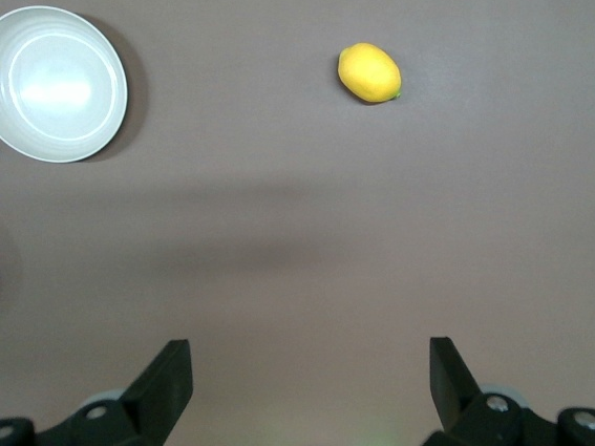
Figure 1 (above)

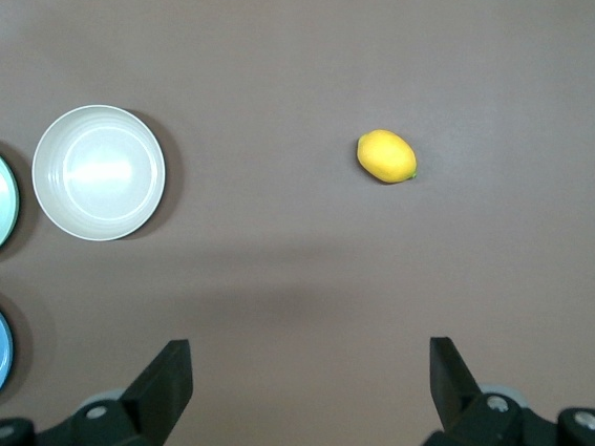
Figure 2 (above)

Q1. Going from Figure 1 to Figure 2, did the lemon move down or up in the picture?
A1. down

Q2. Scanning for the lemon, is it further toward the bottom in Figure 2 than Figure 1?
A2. yes

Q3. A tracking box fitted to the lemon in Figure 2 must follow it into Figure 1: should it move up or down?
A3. up

